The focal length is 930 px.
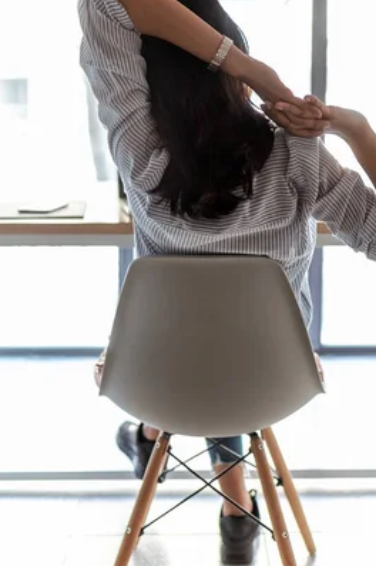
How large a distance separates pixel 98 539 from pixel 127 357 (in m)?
0.78

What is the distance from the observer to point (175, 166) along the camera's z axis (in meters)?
1.57

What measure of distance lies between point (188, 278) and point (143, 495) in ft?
1.65

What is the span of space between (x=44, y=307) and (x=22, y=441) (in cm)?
136

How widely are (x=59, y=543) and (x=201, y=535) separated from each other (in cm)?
35

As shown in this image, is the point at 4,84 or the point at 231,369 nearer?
the point at 231,369

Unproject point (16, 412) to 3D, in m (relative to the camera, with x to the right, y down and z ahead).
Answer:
(-0.59, 0.45, 3.22)

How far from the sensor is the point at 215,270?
1521 mm

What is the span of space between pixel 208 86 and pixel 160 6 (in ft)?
0.52

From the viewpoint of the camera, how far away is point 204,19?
5.35 feet

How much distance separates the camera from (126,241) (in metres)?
2.08

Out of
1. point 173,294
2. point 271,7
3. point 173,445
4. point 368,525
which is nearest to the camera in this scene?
point 173,294

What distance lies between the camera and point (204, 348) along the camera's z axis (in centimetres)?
159

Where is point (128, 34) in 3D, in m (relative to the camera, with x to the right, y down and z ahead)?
(-0.10, -0.43, 1.62)

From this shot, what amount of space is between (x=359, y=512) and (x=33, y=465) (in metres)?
0.95

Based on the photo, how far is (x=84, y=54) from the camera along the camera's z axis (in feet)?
5.50

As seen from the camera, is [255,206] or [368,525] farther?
[368,525]

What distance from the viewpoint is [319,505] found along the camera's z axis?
95.6 inches

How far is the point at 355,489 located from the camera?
8.25 ft

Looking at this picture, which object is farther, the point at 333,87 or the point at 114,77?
the point at 333,87

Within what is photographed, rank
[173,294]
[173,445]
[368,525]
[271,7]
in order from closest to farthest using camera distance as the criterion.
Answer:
[173,294]
[368,525]
[173,445]
[271,7]

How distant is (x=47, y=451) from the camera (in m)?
2.84

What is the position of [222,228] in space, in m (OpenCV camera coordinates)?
(0.06, -0.09, 1.59)
